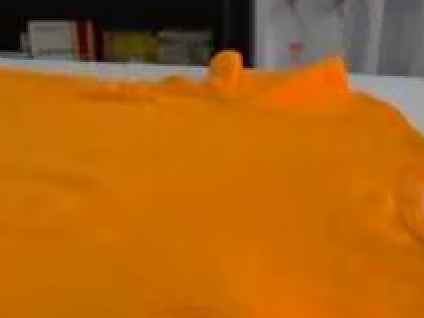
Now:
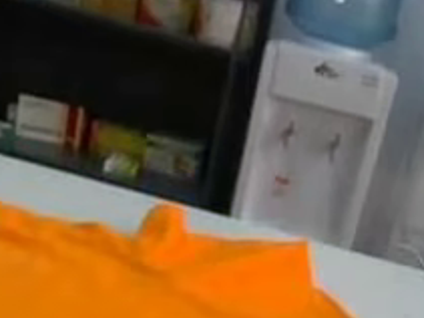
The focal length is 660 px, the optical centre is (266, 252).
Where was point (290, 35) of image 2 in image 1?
out of view
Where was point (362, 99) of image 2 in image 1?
out of view
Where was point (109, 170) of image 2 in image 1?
hidden
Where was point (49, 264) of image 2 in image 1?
[156, 128]
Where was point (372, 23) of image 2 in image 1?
out of view
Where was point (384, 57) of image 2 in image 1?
out of view
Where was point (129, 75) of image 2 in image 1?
out of view
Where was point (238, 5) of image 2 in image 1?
out of view
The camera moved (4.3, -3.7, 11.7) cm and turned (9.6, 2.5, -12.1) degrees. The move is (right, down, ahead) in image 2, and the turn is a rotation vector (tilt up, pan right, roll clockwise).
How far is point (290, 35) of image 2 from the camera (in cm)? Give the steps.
Same point in image 1: out of view, so can't triangulate
Depth ~ 160.6 cm
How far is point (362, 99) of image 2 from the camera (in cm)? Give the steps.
Same point in image 1: out of view, so can't triangulate
Depth ~ 143.9 cm
